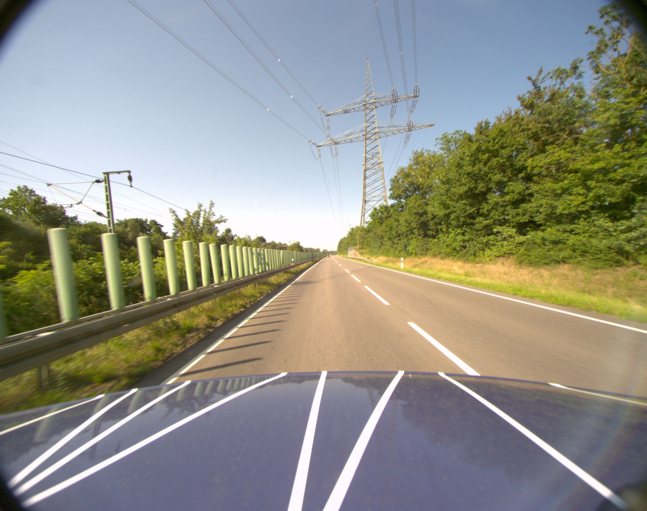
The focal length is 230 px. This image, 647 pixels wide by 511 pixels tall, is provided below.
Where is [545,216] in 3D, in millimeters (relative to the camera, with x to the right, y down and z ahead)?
(10798, -2024, 11100)

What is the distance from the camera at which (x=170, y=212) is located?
31.0 feet

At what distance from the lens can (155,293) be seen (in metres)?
7.02

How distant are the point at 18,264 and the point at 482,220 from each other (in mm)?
42139

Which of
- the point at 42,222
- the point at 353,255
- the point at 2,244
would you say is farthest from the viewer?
the point at 353,255

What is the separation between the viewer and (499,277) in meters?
11.7

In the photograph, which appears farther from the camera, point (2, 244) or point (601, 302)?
point (2, 244)

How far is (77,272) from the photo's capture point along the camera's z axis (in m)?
5.54

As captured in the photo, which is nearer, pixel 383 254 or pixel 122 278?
pixel 122 278

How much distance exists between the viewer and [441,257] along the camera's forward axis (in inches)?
780

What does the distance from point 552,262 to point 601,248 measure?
6.36 ft

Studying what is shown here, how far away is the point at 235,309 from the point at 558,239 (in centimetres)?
1357

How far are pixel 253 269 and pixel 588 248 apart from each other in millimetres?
13538

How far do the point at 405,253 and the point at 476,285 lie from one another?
20.2m

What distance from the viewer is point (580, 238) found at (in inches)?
368

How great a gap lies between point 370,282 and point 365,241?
2014 inches

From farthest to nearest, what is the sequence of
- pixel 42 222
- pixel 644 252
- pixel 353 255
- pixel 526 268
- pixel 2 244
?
pixel 353 255, pixel 42 222, pixel 2 244, pixel 526 268, pixel 644 252

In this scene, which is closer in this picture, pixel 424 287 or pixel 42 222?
pixel 424 287

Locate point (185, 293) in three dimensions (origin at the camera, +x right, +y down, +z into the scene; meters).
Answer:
(-3.39, 0.87, 5.54)

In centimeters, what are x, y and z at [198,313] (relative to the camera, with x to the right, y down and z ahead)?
(-338, 149, 610)

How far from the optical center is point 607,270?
8273mm

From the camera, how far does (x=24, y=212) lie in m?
35.1

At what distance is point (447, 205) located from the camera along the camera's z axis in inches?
669
